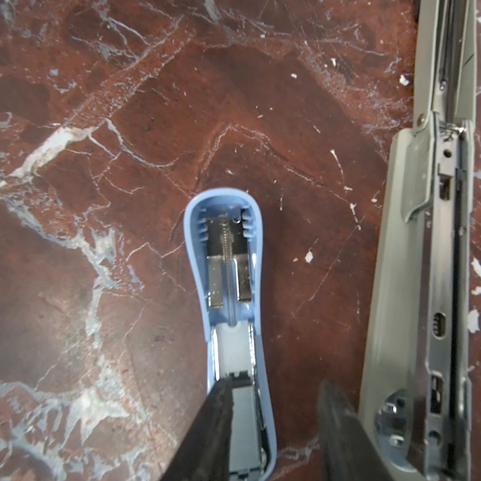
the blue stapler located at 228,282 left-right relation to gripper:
Left.
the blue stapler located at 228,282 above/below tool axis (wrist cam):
Up: 0.6 cm.
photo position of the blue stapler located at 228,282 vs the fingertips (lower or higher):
Higher.
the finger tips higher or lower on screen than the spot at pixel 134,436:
Higher.
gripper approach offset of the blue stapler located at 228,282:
4.3 cm.
